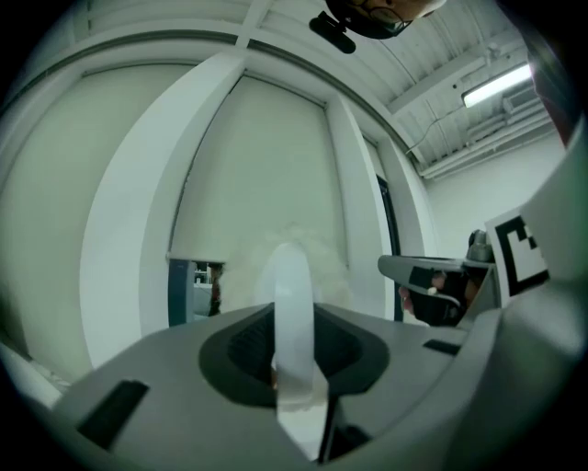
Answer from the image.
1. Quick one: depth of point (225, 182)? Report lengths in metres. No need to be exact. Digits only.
0.49
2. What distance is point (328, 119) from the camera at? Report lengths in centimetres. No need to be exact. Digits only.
101
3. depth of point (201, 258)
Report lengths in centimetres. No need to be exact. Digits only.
39
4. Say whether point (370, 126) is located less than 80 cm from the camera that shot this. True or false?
false
